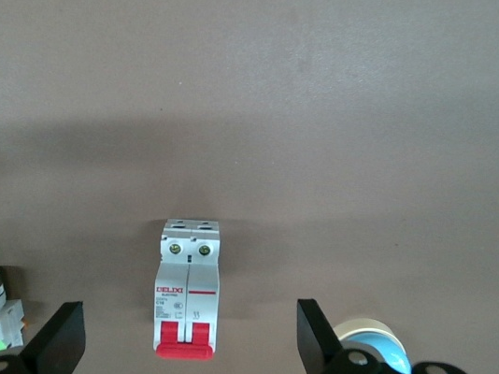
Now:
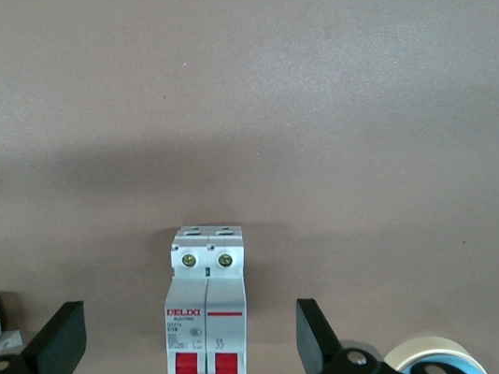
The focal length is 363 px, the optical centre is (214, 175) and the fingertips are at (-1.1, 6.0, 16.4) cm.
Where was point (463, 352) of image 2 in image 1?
[387, 332]
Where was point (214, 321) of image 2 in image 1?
[193, 297]
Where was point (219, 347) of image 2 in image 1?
[195, 318]
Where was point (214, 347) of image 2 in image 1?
[192, 318]
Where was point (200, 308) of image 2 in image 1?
[182, 287]
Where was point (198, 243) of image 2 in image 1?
[183, 235]
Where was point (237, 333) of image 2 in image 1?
[211, 307]
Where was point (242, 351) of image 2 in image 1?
[213, 321]
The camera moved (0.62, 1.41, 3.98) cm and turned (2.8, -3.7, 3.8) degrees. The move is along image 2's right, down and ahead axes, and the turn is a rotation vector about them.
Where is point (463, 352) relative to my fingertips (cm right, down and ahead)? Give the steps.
In image 1: (387, 332)
Lens distortion: small
With the camera's turn undone = (387, 332) rotated by (-2.8, 3.7, -3.8) degrees = (432, 346)
Shift in x = 432 - 463 = -31 px
Pixels from centre = 432 - 214 = 218 px
Depth = (focal length * move right - pixels from centre * move ahead) / shift = (363 * 0.62 - 218 * 3.98) / (-31) = (225.06 - 867.64) / (-31) = -642.58 / (-31) = 20.7 cm
Right of the camera ~ 14.4 cm
Down from the camera ~ 10.3 cm
From the fingertips = (right, down, depth) - fingertips = (14.4, 10.3, 20.7) - (-1.1, 6.0, 16.4) = (15.5, 4.3, 4.3) cm
Between the fingers? no
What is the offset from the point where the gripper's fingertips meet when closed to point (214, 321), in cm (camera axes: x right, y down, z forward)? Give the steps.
In image 1: (193, 297)
Lens distortion: small
With the camera's turn undone = (193, 297) rotated by (-2.8, 3.7, -3.8) degrees = (225, 317)
Shift in x = 225 - 214 = 11 px
Pixels from centre = 225 - 214 = 11 px
Depth = (focal length * move right - pixels from centre * move ahead) / shift = (363 * 0.62 - 11 * 3.98) / 11 = (225.06 - 43.78) / 11 = 181.28 / 11 = 16.5 cm
Right of the camera = (x - centre x) * depth / focal length = (214 - 214) * 16.5 / 363 = 0.0 cm
Down from the camera = (y - centre y) * depth / focal length = (321 - 175) * 16.5 / 363 = 6.6 cm
From the fingertips = (right, down, depth) - fingertips = (0.0, 6.6, 16.5) - (-1.1, 6.0, 16.4) = (1.1, 0.6, 0.1) cm
Between the fingers? yes
